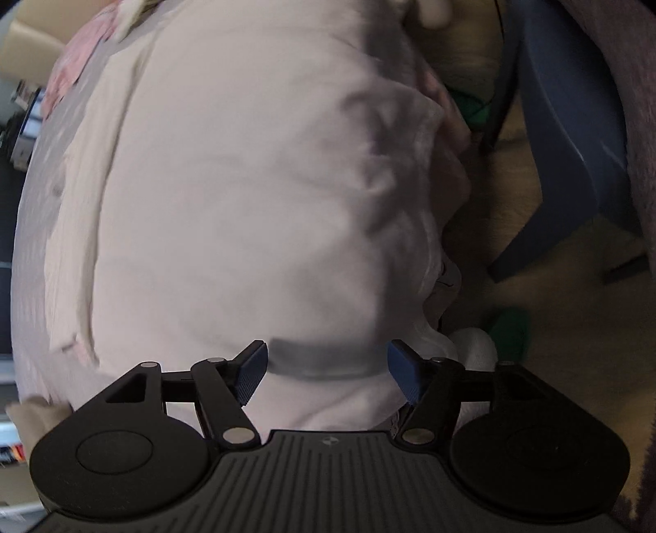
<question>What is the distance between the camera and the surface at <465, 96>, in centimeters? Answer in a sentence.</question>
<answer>The distance from the camera to the surface at <465, 96> is 54.7 cm.</answer>
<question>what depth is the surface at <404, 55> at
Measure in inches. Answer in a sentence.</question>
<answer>Along the camera's viewing axis, the surface at <404, 55> is 8.2 in out.</answer>
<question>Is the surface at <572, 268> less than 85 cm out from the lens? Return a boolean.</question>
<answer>true</answer>
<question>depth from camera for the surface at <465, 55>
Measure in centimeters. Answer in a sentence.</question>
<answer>The surface at <465, 55> is at a depth of 55.8 cm.</answer>
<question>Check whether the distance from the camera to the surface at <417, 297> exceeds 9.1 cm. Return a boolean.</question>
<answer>true</answer>
